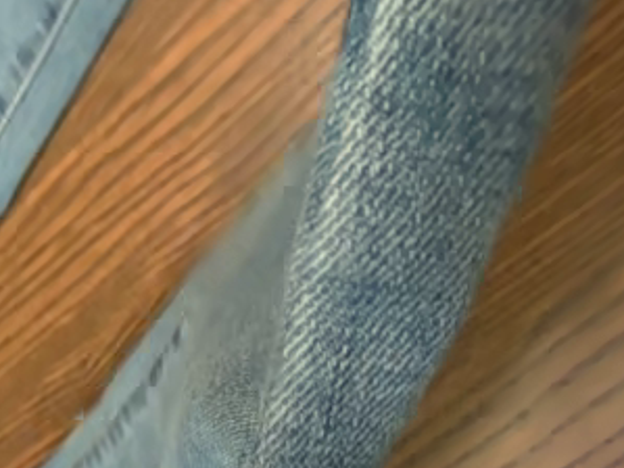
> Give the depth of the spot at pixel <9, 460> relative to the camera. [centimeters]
~32.4cm
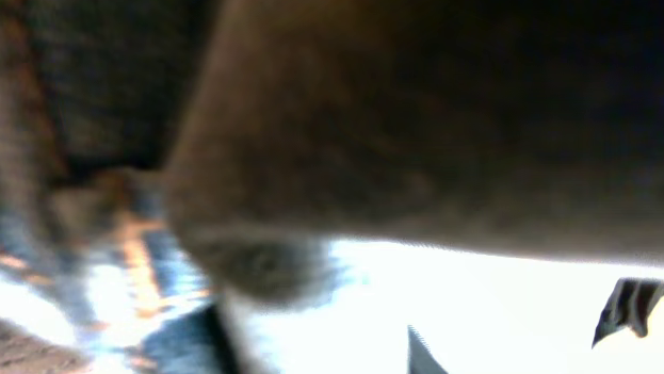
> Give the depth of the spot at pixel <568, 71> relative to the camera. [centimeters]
~3.7cm
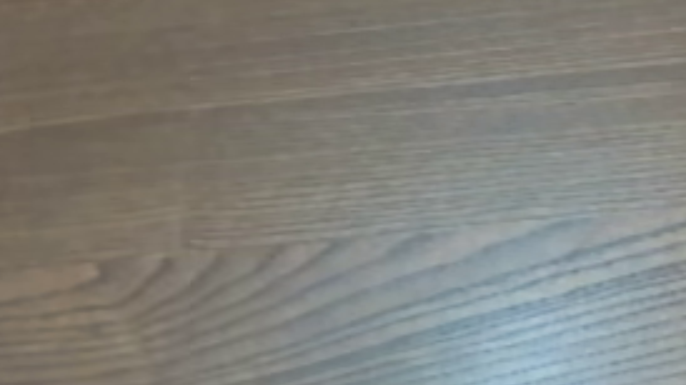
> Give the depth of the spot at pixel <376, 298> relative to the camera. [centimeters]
~45.0cm
